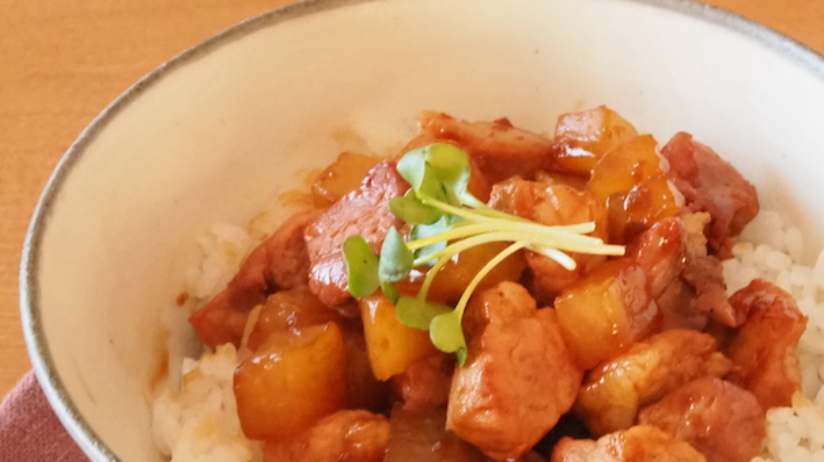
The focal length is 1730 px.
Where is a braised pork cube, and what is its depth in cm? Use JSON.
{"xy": [511, 375], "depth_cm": 27.0}
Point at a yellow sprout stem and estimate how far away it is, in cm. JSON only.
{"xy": [528, 235], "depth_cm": 27.6}
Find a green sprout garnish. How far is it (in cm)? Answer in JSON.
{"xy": [449, 238], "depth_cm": 27.5}
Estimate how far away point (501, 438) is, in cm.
27.1
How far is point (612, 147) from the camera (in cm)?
30.9
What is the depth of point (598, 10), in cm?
32.6
